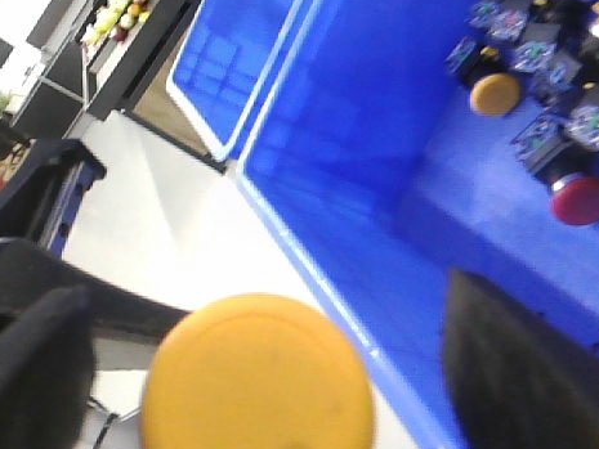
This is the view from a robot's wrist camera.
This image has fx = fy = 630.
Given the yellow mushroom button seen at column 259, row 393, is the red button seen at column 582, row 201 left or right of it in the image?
Right.

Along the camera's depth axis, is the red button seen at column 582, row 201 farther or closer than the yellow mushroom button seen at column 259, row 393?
Farther.

